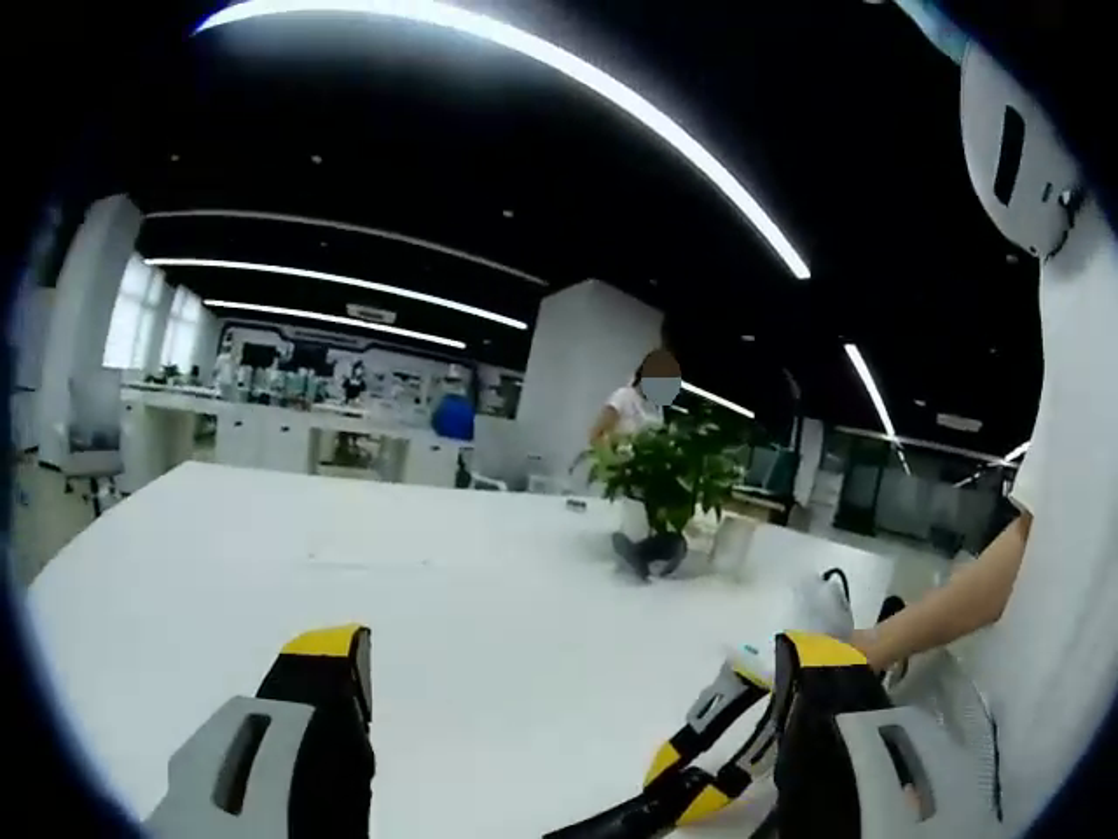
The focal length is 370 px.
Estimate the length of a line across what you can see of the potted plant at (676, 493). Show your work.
Physical size ≈ 29.1 cm
Opposite edges: (622, 513), (739, 471)
Size in the image = √((739 − 622)² + (513 − 471)²) = 124 px
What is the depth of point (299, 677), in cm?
6.1
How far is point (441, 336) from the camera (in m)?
3.695
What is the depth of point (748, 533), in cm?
78.4
